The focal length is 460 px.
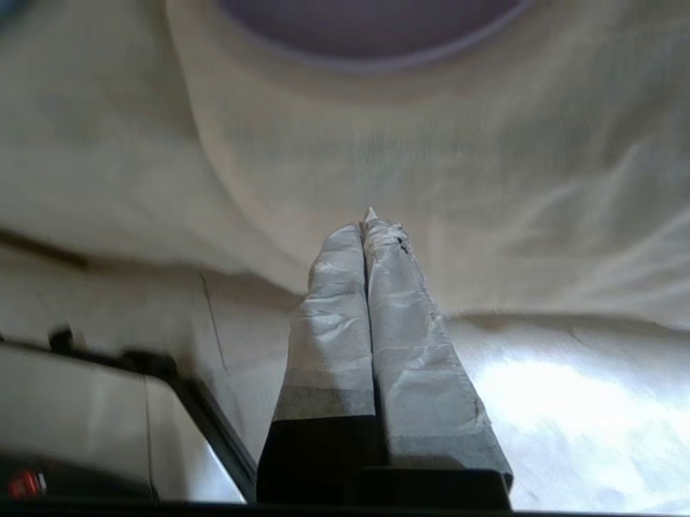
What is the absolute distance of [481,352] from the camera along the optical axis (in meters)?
0.667

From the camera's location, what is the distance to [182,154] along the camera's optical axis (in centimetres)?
24.6

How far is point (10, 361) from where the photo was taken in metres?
0.448

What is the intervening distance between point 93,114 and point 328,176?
0.134 m

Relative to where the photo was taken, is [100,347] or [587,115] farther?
[100,347]

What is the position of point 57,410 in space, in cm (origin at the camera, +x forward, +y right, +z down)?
(43.1, -27.9, 14.8)

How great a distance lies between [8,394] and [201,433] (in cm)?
20.3

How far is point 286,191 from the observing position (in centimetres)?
25.9

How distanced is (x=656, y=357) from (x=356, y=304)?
0.713 metres

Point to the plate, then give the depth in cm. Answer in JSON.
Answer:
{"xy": [366, 29], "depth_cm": 22.5}

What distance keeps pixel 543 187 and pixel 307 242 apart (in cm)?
14.3

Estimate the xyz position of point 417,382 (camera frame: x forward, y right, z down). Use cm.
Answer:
(7.8, 1.2, 2.1)

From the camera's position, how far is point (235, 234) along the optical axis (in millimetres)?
310

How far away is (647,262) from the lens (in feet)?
0.913

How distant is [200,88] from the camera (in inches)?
9.17

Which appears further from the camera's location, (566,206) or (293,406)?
(566,206)

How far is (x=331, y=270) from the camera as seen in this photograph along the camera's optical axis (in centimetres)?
10.4

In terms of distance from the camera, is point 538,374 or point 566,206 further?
point 538,374
